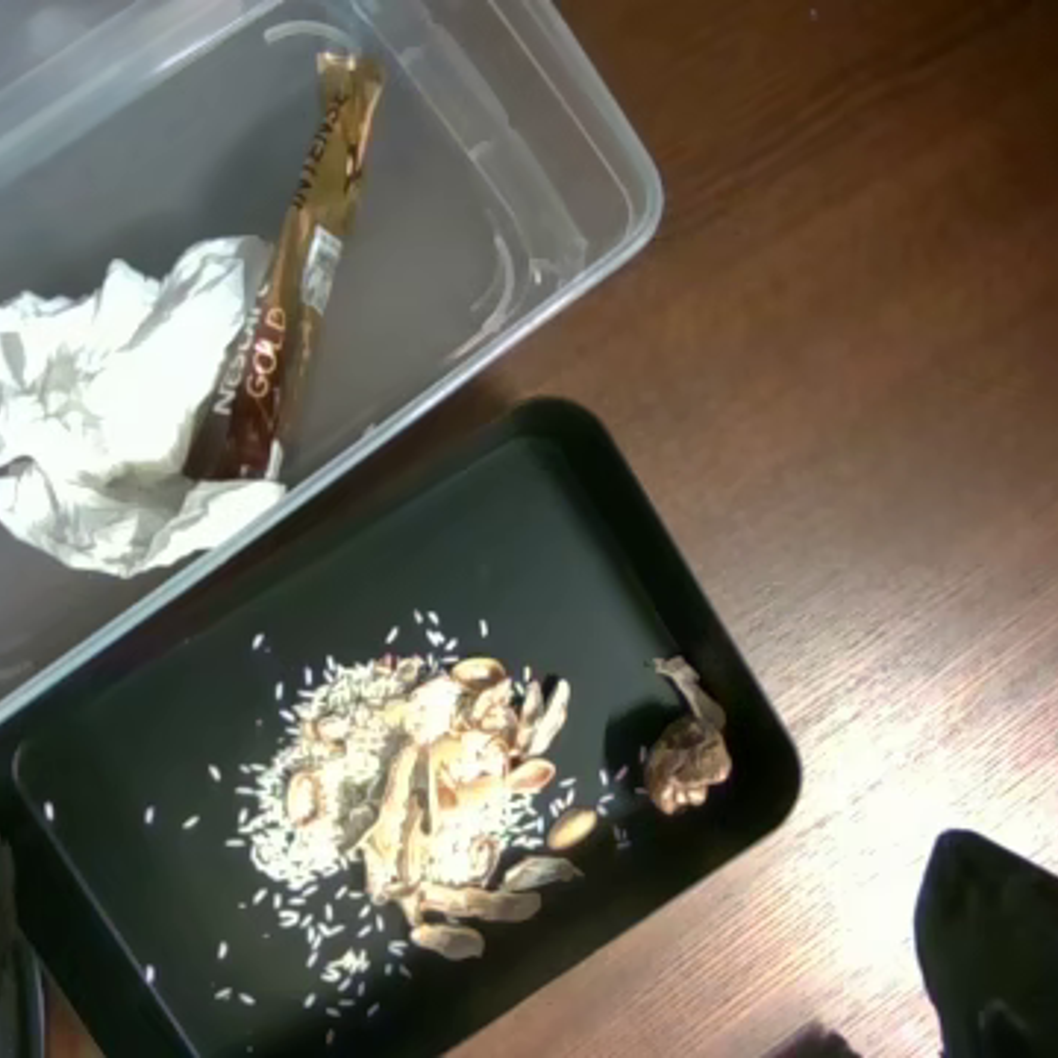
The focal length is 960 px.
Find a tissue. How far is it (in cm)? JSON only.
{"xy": [86, 383], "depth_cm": 31.0}
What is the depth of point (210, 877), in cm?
37.3
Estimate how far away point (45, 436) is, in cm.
32.3
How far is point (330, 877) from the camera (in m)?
0.38
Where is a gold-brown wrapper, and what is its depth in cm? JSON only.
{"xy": [242, 436], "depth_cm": 33.1}
